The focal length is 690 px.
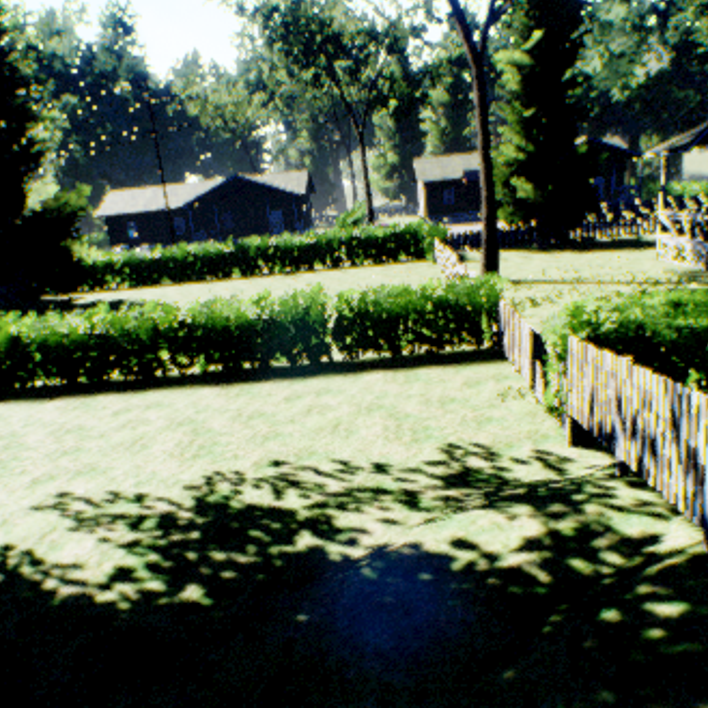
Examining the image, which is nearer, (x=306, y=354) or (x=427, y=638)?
(x=427, y=638)

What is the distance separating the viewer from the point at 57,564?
871cm

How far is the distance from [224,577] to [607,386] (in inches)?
213

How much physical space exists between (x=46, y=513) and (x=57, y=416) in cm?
600

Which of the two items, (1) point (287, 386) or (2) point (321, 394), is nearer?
(2) point (321, 394)

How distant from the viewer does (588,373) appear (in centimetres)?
984

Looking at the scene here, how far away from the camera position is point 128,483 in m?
11.4

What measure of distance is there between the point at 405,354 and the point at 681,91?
75.5 metres

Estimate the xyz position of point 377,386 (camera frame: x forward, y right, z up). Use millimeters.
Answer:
(15911, 533, -810)

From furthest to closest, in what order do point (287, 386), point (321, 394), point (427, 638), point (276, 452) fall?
point (287, 386), point (321, 394), point (276, 452), point (427, 638)

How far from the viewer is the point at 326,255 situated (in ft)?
140

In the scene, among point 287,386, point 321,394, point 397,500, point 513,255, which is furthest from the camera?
point 513,255

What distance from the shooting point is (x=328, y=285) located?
116ft

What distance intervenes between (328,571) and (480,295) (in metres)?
11.1

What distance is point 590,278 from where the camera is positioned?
28852mm

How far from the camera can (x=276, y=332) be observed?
18.0m

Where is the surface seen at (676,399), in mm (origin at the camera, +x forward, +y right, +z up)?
(6785, 3135, -472)

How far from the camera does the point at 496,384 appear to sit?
49.8ft

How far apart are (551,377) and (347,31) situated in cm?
4923

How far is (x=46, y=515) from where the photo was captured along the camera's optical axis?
10.3 m

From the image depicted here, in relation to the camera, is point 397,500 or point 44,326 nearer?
point 397,500

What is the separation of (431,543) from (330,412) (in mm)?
6829

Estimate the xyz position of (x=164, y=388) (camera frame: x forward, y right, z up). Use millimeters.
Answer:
(17610, -4866, -948)
